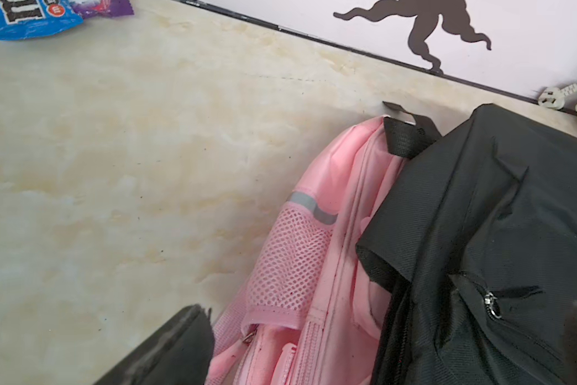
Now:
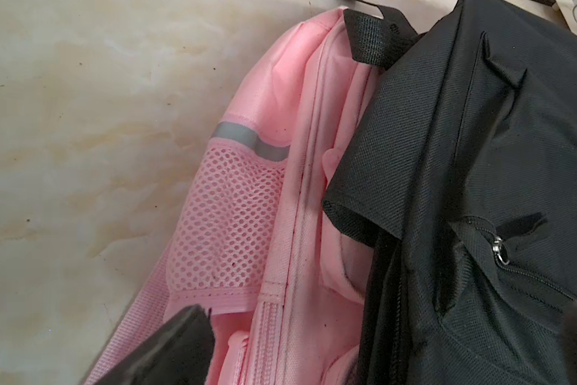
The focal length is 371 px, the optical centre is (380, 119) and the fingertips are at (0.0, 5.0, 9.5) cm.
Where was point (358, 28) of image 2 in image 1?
[393, 130]
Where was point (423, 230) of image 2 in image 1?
[428, 278]
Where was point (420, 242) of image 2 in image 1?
[425, 286]
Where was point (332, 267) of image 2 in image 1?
[361, 307]
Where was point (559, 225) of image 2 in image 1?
[556, 299]
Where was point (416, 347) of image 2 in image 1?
[413, 359]
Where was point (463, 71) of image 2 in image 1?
[471, 165]
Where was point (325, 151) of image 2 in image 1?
[363, 218]
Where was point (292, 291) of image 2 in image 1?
[330, 319]
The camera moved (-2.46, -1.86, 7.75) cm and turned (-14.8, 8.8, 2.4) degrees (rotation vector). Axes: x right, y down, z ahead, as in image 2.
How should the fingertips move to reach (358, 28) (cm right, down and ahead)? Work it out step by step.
Same point in image 1: (393, 130)
Lens distortion: small
Corrected for the turn = (393, 130) rotated by (14.8, -8.8, -2.4) degrees = (333, 33)
Parallax in x = 333 - 358 = -25 px
Pixels from centre = 333 - 380 = -47 px
Depth = (focal length × move right - pixels from centre × move ahead) / parallax = (371 × (-2.46) - (-47) × 7.75) / (-25) = (-912.66 - (-364.25)) / (-25) = -548.41 / (-25) = 21.9 cm
Right of the camera ≈ -1.3 cm
Down from the camera ≈ -5.1 cm
Offset = (right, down, depth) - fingertips = (-1.3, -5.1, 21.9) - (0.0, 5.0, 9.5) = (-1.3, -10.1, 12.4) cm
Is that point where the fingertips would close? no
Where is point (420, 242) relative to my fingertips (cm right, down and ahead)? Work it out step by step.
Same point in image 1: (425, 286)
Lens distortion: small, but non-square pixels can throw off triangulation
Estimated depth ≈ 16.9 cm
Right of the camera ≈ 1.8 cm
Down from the camera ≈ 5.2 cm
Offset = (right, down, depth) - fingertips = (1.8, 5.2, 16.9) - (0.0, 5.0, 9.5) = (1.8, 0.2, 7.4) cm
Is that point where the fingertips would close? no
